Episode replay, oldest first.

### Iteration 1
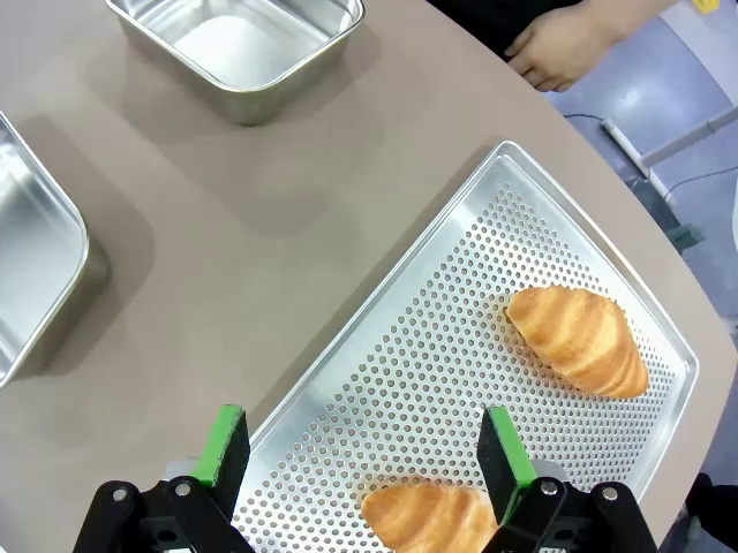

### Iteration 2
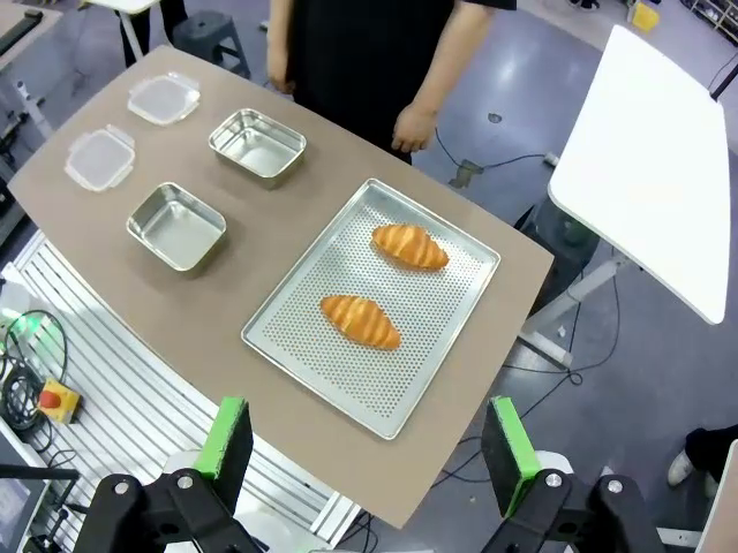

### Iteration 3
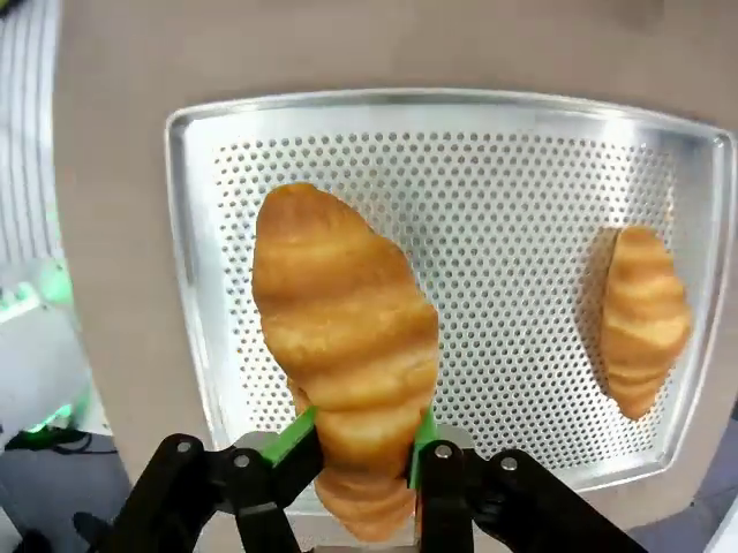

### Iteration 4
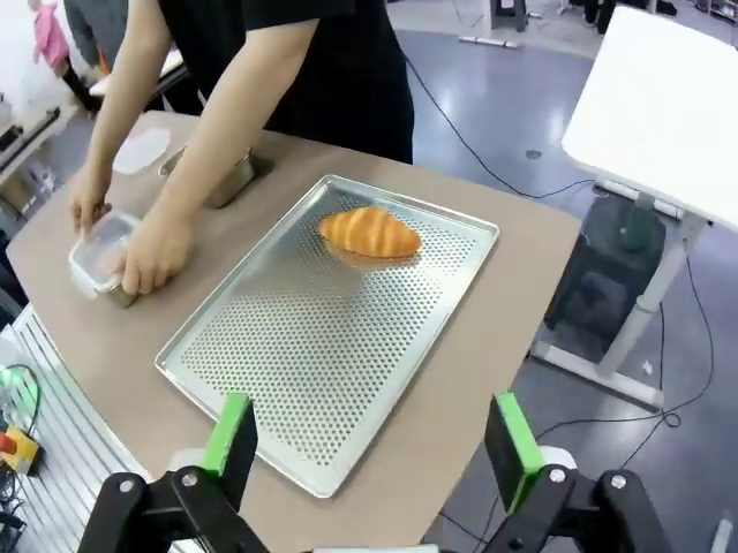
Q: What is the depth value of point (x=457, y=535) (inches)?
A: 42.7
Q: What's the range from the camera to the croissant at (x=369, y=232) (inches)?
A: 21.1
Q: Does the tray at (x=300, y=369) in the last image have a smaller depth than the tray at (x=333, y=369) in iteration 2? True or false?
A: true
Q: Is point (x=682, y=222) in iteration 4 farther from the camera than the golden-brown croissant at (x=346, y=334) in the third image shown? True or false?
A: true
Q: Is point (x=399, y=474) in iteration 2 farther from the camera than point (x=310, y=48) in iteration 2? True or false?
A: false
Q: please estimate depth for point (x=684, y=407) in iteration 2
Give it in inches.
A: 62.6
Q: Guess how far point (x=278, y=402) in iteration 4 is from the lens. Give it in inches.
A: 18.0
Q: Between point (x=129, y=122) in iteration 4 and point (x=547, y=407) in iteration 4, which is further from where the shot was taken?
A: point (x=547, y=407) in iteration 4
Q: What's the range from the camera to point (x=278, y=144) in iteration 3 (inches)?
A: 9.3
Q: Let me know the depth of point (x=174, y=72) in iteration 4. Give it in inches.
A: 55.0
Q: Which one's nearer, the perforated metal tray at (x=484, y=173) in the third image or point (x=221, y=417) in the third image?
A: perforated metal tray at (x=484, y=173) in the third image
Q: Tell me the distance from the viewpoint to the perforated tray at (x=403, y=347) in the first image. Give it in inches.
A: 10.6
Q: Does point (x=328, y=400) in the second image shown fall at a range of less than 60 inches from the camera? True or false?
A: true
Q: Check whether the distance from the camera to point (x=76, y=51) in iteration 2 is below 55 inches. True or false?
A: false
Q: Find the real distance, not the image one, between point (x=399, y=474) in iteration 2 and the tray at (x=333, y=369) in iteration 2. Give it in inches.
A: 8.0
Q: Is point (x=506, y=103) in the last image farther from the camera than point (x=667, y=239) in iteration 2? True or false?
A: true
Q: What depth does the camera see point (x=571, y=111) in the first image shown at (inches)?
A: 58.1
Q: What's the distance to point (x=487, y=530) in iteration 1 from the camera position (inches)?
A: 8.6
